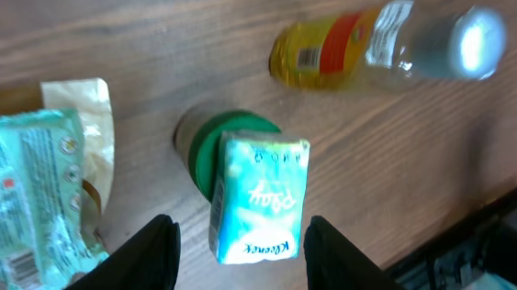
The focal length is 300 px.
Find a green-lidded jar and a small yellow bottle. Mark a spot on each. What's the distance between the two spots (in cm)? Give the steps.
Green-lidded jar: pixel (224, 119), depth ≈ 18.3 cm
Small yellow bottle: pixel (387, 46), depth ≈ 15.8 cm
Offset across the image ≈ 9.5 cm
Depth offset = 18.3 − 15.8 = 2.5 cm
Distance = √(offset across the image² + depth offset²) = √(9.5² + 2.5²) = 9.8 cm
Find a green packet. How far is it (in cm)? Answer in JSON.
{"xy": [17, 152], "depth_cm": 19.1}
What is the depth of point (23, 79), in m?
0.215
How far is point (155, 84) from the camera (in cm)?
24.7
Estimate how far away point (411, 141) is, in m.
0.352
